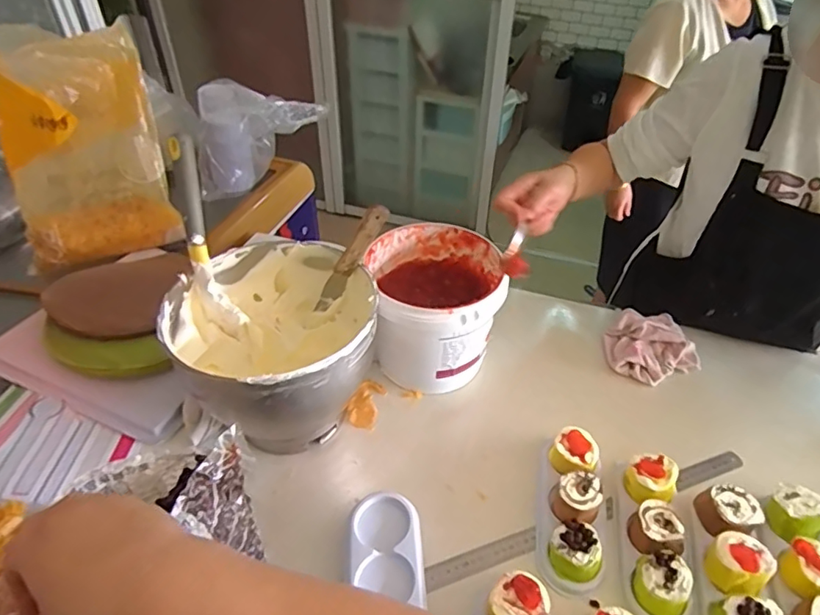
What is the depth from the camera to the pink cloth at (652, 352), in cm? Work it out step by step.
Edges: (603, 347), (695, 347)
Actual span across the view ~ 15.5 cm
Span in the image = 695 - 603 = 92 px
Focal length ~ 530 px
Depth = focal length * actual span / span in the image = 530 * 15.5 / 92 = 89.3 cm
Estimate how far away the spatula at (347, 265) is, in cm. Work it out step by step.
Edges: (383, 206), (320, 311)
Actual span across the view ~ 16.0 cm
Span in the image = sqrt((383 - 320)**2 + (311 - 206)**2) = 122 px
Depth = focal length * actual span / span in the image = 530 * 16.0 / 122 = 69.5 cm
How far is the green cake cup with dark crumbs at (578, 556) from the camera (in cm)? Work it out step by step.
Edges: (574, 521), (574, 583)
Actual span across the view ~ 7.2 cm
Span in the image = 583 - 521 = 62 px
Depth = focal length * actual span / span in the image = 530 * 7.2 / 62 = 61.5 cm
